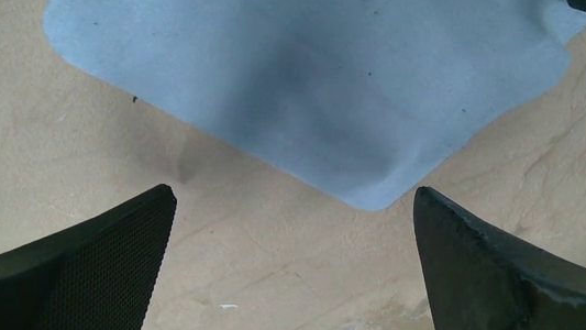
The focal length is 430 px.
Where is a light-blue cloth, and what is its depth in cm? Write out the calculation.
Position in the image: (340, 15)
Opposite edges: (46, 33), (575, 33)
Size in the image = 575 - 46 = 529 px
True size: about 16.0 cm
Distance from the camera = focal length * true size / size in the image = 430 * 16.0 / 529 = 13.0 cm
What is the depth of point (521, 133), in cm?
15.9
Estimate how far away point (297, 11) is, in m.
0.123
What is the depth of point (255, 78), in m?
0.135
